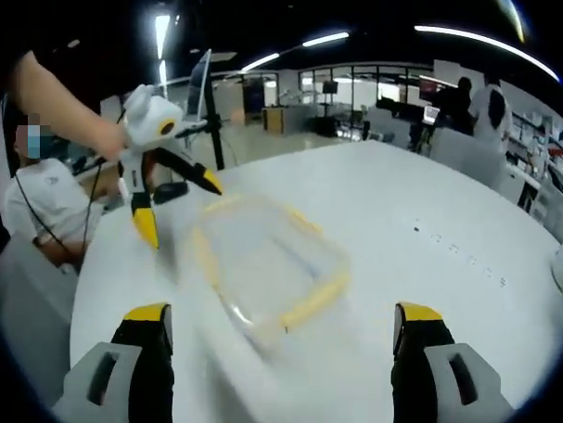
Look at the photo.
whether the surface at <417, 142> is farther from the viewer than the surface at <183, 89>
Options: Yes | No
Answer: No
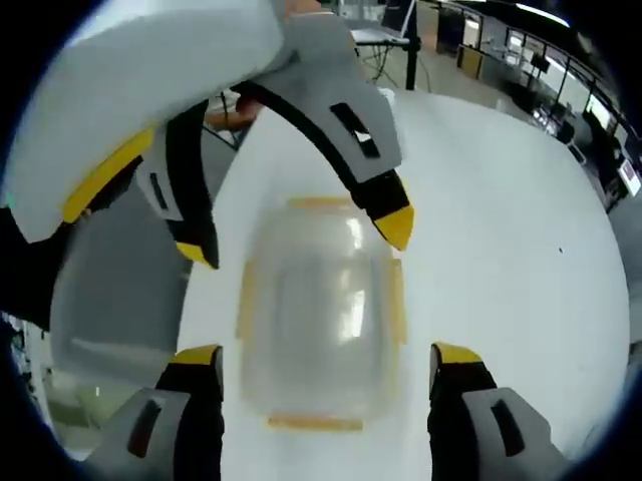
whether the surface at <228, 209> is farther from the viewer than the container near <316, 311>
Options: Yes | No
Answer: Yes
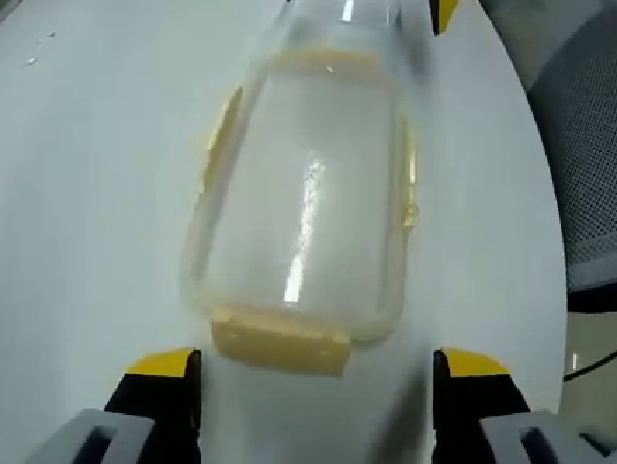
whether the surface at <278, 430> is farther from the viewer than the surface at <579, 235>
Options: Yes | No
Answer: No
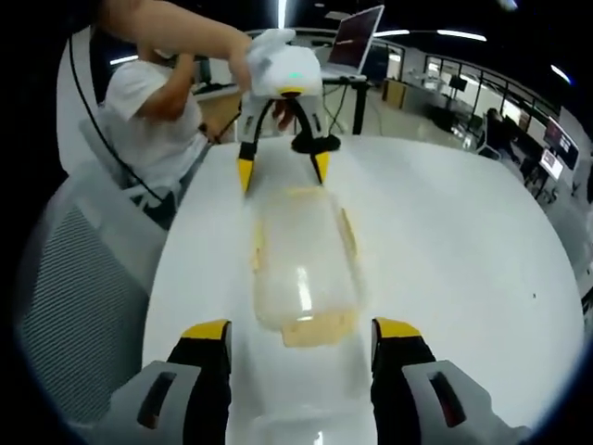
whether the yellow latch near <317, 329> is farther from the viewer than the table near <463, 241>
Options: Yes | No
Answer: No
